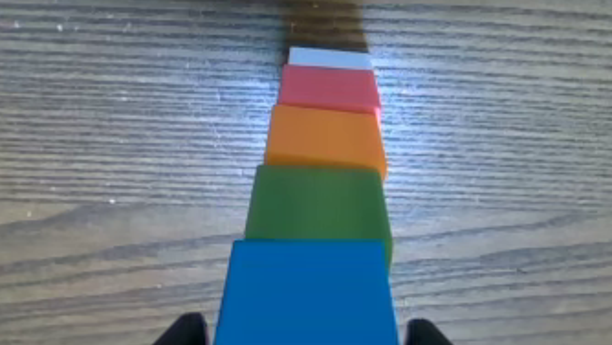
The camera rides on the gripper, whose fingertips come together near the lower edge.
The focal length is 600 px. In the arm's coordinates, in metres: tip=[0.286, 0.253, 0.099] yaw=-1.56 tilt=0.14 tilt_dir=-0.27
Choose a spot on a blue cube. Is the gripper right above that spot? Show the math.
Blue cube: at (305, 309)
Going straight down, the gripper lands at: (307, 341)
Error right in the image ≈ 0.000 m
Error up in the image ≈ 0.013 m
Image right, in the arm's axes = (cos(yaw), sin(yaw)) = (cos(-1.56), sin(-1.56)) = (0.011, -1.000)
Image up, in the arm's axes = (-sin(yaw), cos(yaw)) = (1.000, 0.011)
Move = error right × image right + error up × image up = 0.000 × (0.011, -1.000) + 0.013 × (1.000, 0.011) = (0.013, 0.000) m
Target = tip + move = (0.286, 0.253) + (0.013, 0.000) = (0.299, 0.253) m
Distance to move = √(0.013² + 0.000²) = 0.013 m
Lined up (within 0.02 m)? 0.013 < 0.02, so yes
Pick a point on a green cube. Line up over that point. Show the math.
Green cube: at (319, 210)
Going straight down, the gripper lands at: (307, 341)
Error right in the image ≈ 0.002 m
Error up in the image ≈ 0.009 m
Image right, in the arm's axes = (cos(yaw), sin(yaw)) = (cos(-1.56), sin(-1.56)) = (0.011, -1.000)
Image up, in the arm's axes = (-sin(yaw), cos(yaw)) = (1.000, 0.011)
Move = error right × image right + error up × image up = 0.002 × (0.011, -1.000) + 0.009 × (1.000, 0.011) = (0.009, -0.002) m
Target = tip + move = (0.286, 0.253) + (0.009, -0.002) = (0.295, 0.251) m
Distance to move = √(0.009² + (-0.002)²) = 0.009 m
Lined up already (within 0.02 m)? 0.009 < 0.02, so yes
